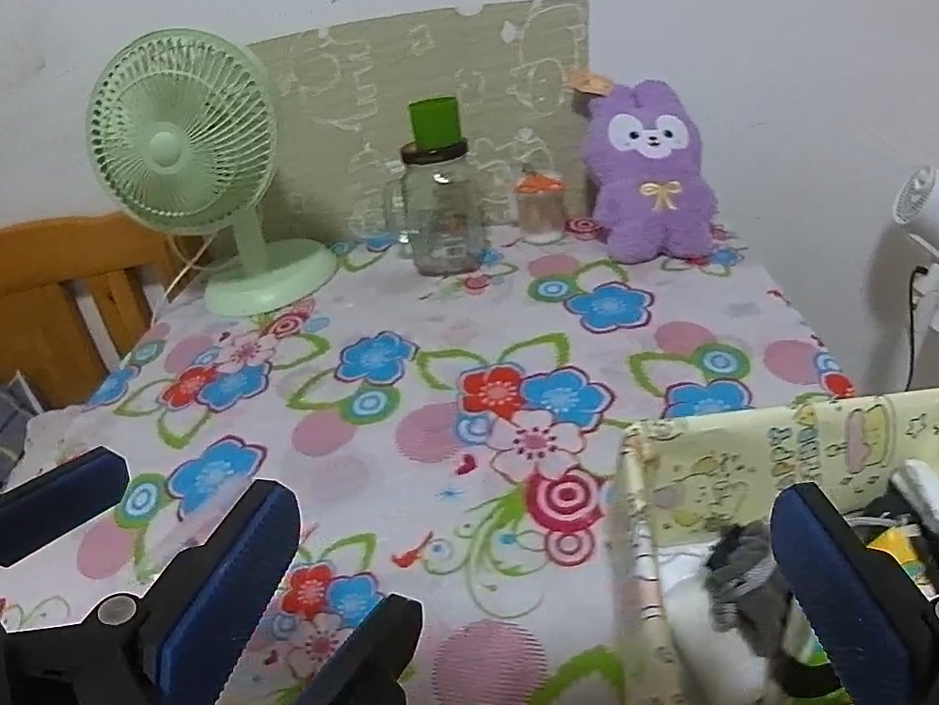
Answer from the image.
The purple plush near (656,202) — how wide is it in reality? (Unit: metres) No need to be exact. 0.12 m.
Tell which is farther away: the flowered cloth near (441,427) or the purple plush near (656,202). The purple plush.
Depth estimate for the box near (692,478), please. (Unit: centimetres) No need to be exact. 27 cm.
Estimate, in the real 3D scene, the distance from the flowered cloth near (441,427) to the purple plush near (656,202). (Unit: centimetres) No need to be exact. 34 cm.
